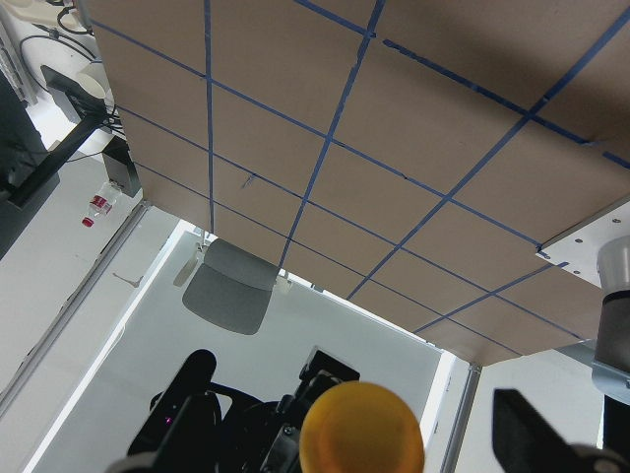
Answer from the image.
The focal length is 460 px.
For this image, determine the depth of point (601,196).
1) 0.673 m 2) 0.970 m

1

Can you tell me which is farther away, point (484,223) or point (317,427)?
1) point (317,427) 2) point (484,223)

2

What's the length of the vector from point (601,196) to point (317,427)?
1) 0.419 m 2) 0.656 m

2

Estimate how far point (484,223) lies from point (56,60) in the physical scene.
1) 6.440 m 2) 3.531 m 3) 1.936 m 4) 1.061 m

4

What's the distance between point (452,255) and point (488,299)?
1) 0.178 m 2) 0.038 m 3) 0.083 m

1

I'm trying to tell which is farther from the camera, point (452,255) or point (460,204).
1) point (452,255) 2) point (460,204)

1

